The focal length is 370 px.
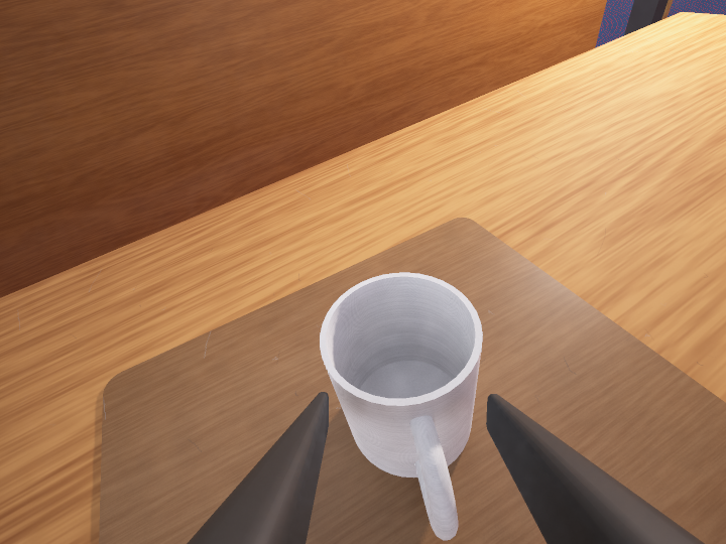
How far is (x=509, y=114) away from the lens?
1.656ft

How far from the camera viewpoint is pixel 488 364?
24.3 centimetres

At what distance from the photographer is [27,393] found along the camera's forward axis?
0.931 feet

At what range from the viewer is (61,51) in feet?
1.365

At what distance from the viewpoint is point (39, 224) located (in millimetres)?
493

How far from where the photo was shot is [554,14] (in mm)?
758

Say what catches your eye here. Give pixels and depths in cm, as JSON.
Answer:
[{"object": "mug", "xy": [402, 360], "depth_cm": 24.8}]

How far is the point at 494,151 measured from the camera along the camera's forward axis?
44.0 cm

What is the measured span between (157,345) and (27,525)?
12.5cm

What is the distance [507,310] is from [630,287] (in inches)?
3.64

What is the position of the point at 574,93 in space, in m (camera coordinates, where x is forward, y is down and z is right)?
(0.523, -0.251, 0.296)

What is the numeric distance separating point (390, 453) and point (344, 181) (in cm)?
32.6

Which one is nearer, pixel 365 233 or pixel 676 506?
pixel 676 506

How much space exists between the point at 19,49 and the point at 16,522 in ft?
1.495

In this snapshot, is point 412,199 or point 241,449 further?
point 412,199

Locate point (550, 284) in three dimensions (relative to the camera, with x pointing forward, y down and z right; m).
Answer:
(0.282, 0.010, 0.142)

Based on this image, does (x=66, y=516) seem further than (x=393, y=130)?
No

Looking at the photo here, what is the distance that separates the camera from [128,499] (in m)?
0.215
